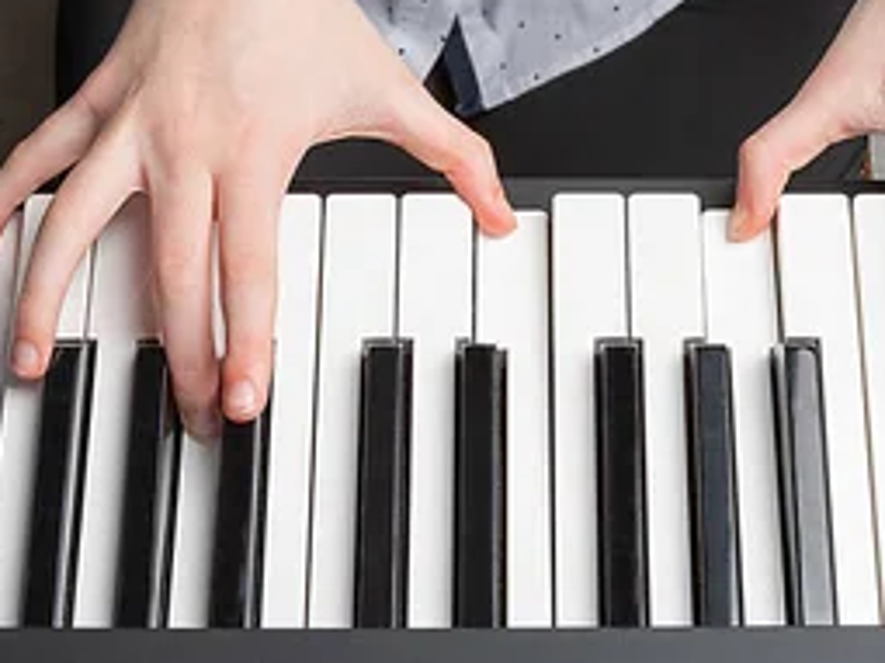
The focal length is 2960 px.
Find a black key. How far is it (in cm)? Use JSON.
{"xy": [60, 484], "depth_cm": 87.5}
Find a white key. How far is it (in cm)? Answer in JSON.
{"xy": [341, 383], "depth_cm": 90.0}
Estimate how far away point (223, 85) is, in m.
0.935
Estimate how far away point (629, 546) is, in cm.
87.1
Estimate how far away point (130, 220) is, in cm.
93.2
